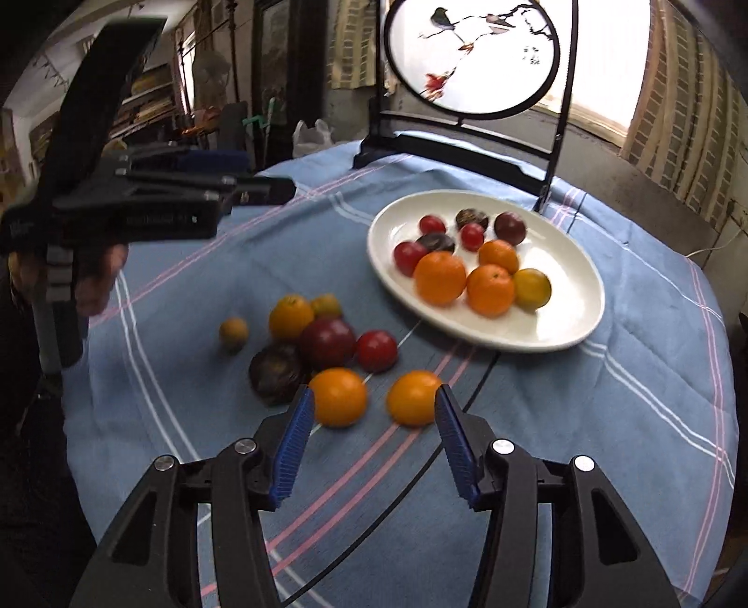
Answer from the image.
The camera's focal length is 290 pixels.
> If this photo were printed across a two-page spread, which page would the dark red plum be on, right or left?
right
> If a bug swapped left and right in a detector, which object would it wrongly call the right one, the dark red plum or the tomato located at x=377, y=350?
the tomato
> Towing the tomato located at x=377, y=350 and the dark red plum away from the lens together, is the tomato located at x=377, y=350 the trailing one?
yes
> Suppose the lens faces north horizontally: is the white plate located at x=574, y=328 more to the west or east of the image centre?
east
